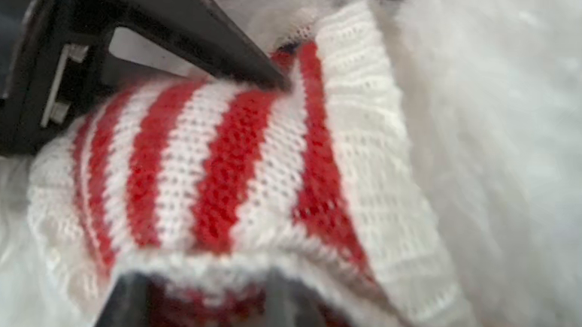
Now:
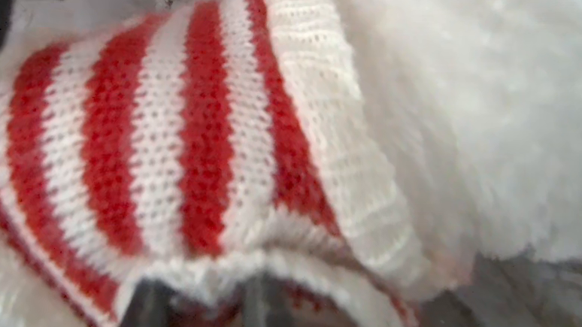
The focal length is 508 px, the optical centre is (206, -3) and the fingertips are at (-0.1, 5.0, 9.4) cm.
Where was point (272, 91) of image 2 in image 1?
[312, 124]
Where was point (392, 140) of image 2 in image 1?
[446, 194]
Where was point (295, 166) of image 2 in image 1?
[323, 193]
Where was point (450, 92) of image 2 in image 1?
[520, 156]
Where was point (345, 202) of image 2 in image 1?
[376, 242]
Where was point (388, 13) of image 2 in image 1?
[451, 70]
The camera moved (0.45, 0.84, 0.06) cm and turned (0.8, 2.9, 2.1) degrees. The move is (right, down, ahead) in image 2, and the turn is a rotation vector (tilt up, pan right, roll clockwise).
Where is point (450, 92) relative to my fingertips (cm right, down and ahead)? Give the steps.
In image 1: (520, 156)
Lens distortion: small, but non-square pixels can throw off triangulation
Depth by eye ~ 10.7 cm
Right of the camera = (x - centre x) * depth / focal length = (450 - 206) * 10.7 / 508 = 5.1 cm
Down from the camera = (y - centre y) * depth / focal length = (92 - (-3)) * 10.7 / 508 = 2.0 cm
Offset = (right, down, depth) - fingertips = (5.1, 2.0, 10.7) - (-0.1, 5.0, 9.4) = (5.2, -3.0, 1.3) cm
Between the fingers? no
